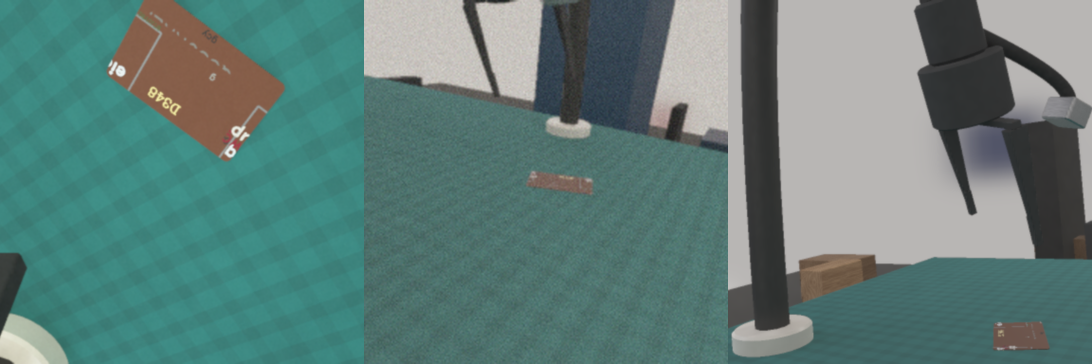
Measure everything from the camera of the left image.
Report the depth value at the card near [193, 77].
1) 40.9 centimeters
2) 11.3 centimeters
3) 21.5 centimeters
3
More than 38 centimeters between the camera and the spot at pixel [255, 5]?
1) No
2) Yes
1
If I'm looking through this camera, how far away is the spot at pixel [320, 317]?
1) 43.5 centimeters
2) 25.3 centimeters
2
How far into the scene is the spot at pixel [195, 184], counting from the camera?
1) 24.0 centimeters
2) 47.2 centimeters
1
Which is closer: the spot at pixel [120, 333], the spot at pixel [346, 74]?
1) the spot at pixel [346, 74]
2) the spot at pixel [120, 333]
1
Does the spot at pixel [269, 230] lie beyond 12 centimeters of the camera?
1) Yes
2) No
1
